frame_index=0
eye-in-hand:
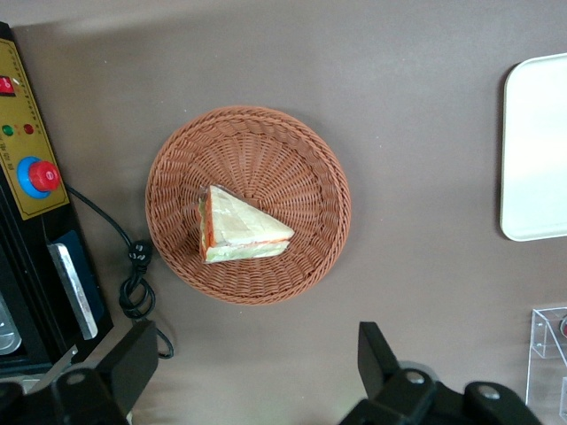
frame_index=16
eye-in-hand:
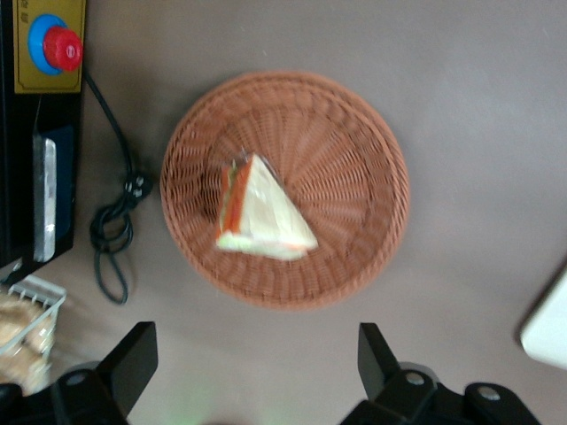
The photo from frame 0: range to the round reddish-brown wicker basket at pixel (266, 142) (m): 0.500
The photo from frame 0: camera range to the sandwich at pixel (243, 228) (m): 0.464
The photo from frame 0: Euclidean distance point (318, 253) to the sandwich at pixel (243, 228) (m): 0.129
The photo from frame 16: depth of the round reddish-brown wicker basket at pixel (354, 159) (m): 0.417
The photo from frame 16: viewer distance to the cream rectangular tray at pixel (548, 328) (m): 0.474
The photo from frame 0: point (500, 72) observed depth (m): 0.474
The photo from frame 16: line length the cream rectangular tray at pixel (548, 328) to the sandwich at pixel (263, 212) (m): 0.433
